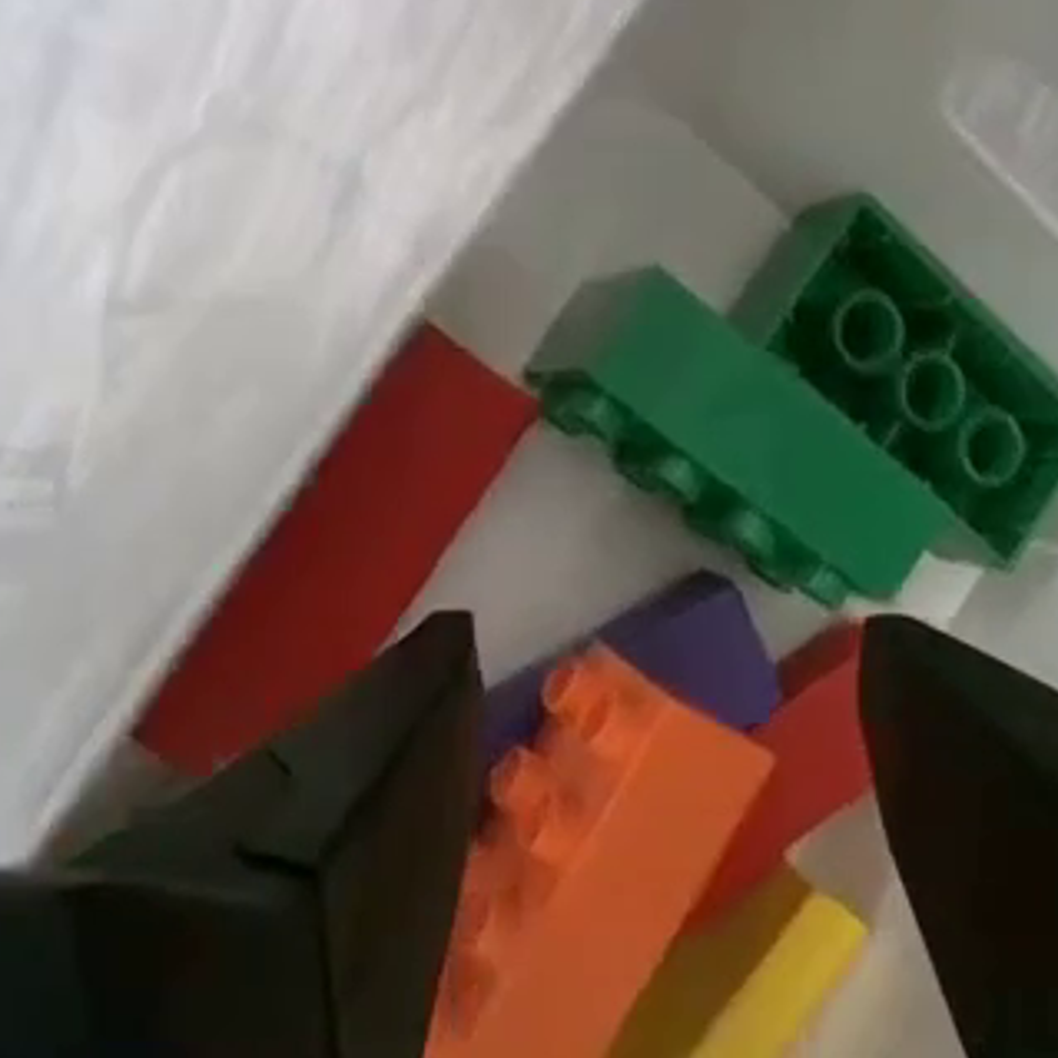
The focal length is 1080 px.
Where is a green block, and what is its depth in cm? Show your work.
Pixel: (724, 439)
Opposite edges: (565, 313), (901, 578)
Size in the image = sqrt((901 - 565)^2 + (578 - 313)^2) = 428 px
Physical size: about 6.9 cm
Depth = focal length * physical size / size in the image = 1080 * 6.9 / 428 = 17.4 cm
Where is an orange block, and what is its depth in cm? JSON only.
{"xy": [621, 797], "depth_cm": 14.6}
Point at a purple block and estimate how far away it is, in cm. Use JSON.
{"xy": [681, 635], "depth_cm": 18.0}
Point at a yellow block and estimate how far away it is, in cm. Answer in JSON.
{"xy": [747, 973], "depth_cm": 18.0}
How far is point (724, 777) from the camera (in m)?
0.149
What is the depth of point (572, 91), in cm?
18.5
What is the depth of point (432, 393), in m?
0.166
